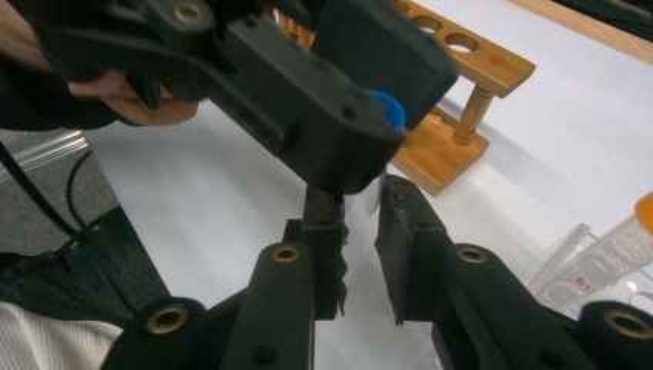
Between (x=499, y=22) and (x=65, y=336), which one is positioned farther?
(x=499, y=22)

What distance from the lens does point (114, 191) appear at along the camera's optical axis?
24.8 cm

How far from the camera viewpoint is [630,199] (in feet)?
0.841

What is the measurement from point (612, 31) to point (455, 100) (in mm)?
303

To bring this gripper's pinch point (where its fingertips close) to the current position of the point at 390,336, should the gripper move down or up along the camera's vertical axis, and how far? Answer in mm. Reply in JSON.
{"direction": "down", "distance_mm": 82}

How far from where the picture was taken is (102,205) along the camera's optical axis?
100.5 centimetres

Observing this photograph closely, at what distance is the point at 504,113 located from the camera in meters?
0.309

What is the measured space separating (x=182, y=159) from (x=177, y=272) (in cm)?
9.5

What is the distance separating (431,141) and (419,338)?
0.480 feet

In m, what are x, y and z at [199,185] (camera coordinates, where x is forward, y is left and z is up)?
(0.252, 0.095, -0.001)

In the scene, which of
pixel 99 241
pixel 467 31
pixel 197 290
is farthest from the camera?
pixel 99 241

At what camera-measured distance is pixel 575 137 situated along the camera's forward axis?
29.3 cm

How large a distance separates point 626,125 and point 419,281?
1.146ft

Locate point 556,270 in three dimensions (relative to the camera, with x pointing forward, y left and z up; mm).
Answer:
(148, -103, -38)

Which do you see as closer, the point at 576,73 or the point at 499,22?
the point at 576,73

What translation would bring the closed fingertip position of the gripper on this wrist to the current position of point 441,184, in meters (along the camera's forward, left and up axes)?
(0.129, -0.074, 0.007)

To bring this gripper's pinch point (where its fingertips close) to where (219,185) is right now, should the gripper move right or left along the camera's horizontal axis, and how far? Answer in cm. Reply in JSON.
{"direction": "left", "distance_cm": 8.9}

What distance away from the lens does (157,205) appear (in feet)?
0.790

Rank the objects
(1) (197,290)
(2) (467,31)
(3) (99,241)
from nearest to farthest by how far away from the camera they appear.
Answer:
1. (1) (197,290)
2. (2) (467,31)
3. (3) (99,241)

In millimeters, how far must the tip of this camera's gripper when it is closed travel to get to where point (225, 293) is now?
132

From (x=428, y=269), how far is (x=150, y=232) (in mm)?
211

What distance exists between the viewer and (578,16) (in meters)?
0.456

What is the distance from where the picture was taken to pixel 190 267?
0.215 meters

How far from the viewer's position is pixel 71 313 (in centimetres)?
25.0

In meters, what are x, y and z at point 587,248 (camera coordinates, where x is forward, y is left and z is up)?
(0.144, -0.114, -0.028)

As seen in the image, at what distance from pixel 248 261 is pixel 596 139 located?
312mm
